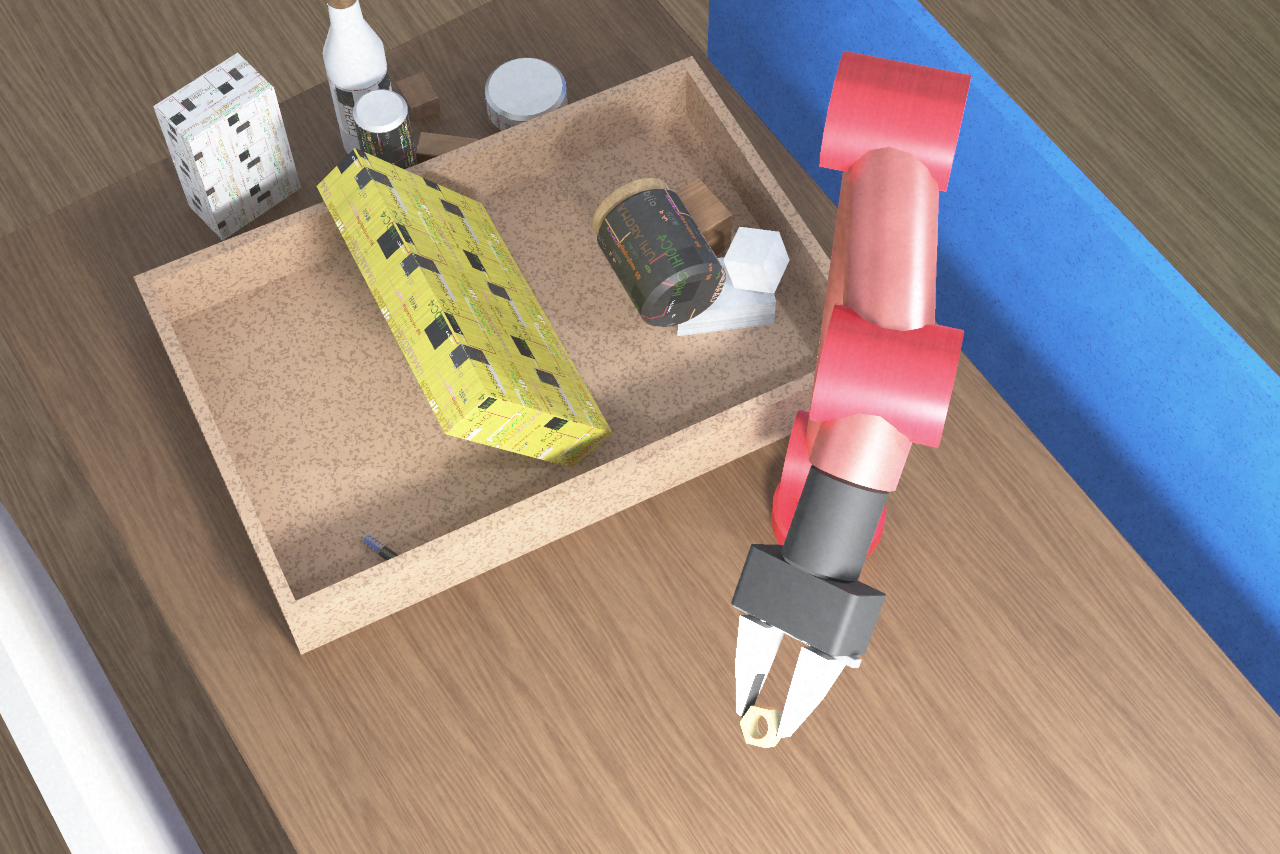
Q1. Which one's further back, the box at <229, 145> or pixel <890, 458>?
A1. The box at <229, 145> is farther.

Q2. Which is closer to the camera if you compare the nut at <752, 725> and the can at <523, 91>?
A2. Looks like the nut.

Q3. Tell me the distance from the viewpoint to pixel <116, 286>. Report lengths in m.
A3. About 1.89 m.

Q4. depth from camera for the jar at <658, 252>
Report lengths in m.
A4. 1.74 m from the camera.

